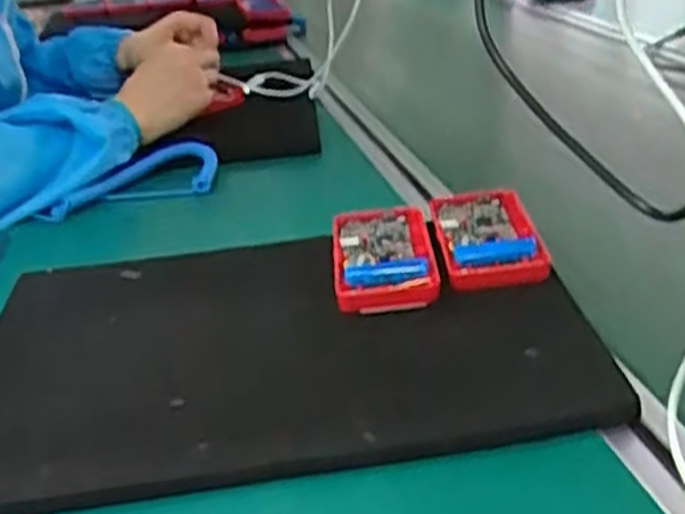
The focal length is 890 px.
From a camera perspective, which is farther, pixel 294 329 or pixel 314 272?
pixel 314 272

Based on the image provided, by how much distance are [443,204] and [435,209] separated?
1.0 cm

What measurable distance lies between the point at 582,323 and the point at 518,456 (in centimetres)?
9.1

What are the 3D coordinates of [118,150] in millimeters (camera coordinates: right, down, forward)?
(-199, -95, 799)

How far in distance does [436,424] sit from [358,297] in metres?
0.14

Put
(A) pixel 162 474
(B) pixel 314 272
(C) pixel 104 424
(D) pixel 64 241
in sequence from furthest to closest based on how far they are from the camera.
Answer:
(D) pixel 64 241 → (B) pixel 314 272 → (C) pixel 104 424 → (A) pixel 162 474

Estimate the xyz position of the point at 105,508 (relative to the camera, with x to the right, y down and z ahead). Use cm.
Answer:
(-10.7, 11.3, 40.4)

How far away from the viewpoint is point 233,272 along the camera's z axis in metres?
0.61

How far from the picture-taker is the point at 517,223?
1.943 feet

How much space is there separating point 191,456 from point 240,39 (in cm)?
91.9

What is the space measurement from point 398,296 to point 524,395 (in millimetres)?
119

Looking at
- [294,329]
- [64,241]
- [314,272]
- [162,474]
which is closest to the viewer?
[162,474]

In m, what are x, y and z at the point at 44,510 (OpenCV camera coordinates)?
(-0.133, 0.113, 0.402)

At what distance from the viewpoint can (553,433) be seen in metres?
0.41

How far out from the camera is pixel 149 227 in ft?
2.60

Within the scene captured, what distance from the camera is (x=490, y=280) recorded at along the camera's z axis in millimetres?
535

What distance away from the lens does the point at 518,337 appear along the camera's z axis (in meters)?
0.48

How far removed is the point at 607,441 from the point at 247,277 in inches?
10.78

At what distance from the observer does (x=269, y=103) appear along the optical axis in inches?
37.07

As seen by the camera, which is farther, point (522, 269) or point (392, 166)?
point (392, 166)

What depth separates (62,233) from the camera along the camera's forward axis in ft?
2.50

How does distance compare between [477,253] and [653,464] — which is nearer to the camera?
[653,464]

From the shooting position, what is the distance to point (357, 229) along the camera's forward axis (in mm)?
610
